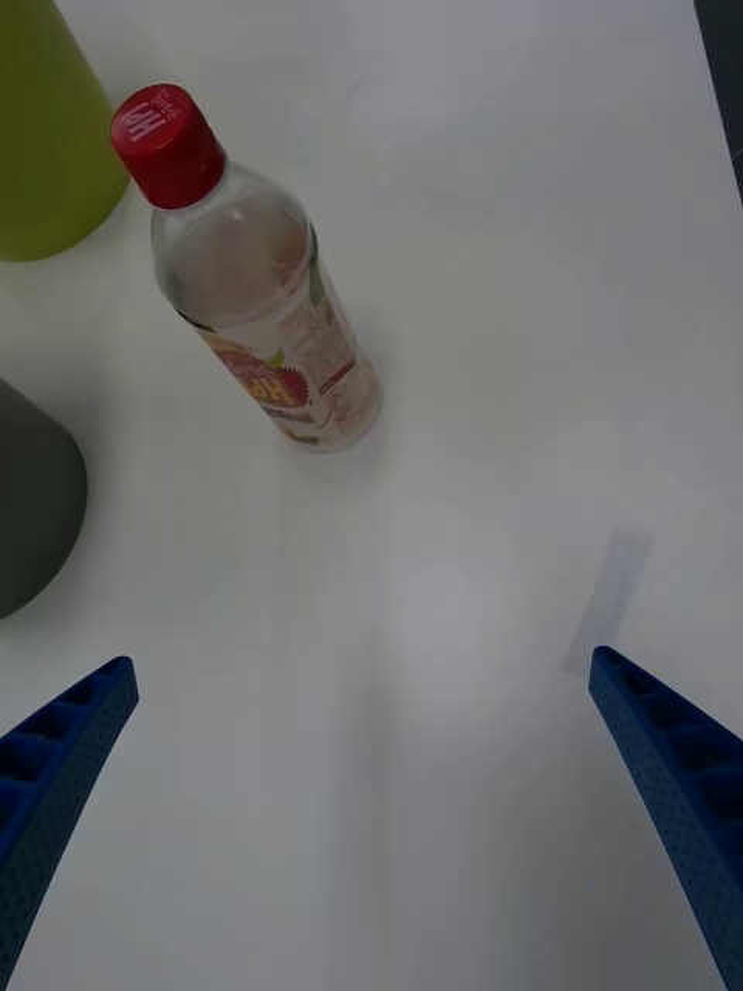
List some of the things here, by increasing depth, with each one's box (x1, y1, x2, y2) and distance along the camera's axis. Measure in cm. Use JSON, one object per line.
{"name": "clear plastic bottle", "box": [111, 85, 381, 451], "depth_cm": 22.6}
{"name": "dark gray cup", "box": [0, 379, 87, 618], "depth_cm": 36.4}
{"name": "green cup", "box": [0, 0, 127, 260], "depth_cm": 43.1}

